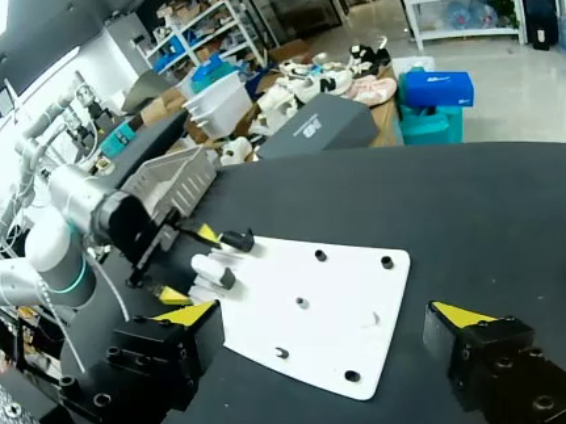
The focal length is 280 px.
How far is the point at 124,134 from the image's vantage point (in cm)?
192.4

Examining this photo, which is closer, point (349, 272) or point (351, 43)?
point (349, 272)

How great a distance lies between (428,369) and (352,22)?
5630 mm

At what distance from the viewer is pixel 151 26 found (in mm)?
3870

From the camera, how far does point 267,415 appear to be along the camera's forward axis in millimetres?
232

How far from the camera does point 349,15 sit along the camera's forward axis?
4635mm

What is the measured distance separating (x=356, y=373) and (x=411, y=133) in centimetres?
111.1

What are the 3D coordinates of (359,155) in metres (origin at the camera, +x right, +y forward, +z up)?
(0.120, 0.421, 0.090)

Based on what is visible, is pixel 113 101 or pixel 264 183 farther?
pixel 113 101

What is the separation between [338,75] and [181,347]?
41.61 inches

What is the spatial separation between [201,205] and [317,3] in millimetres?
5317

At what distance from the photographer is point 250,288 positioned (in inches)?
13.60

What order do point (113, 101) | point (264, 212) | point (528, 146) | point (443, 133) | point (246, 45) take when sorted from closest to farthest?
1. point (528, 146)
2. point (264, 212)
3. point (443, 133)
4. point (246, 45)
5. point (113, 101)

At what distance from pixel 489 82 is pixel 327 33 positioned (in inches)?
149.39

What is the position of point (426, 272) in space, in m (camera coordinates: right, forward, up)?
(0.143, 0.249, -0.063)

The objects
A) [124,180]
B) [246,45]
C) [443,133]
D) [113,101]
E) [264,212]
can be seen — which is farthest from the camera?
[113,101]

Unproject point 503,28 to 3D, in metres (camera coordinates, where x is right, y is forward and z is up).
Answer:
(2.116, 1.631, 1.867)

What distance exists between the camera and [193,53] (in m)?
3.576

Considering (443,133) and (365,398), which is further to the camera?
(443,133)

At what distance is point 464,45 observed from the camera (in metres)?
2.010

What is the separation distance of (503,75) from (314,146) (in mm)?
1974

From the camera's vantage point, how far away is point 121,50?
3668 millimetres

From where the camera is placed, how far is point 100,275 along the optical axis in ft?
2.127
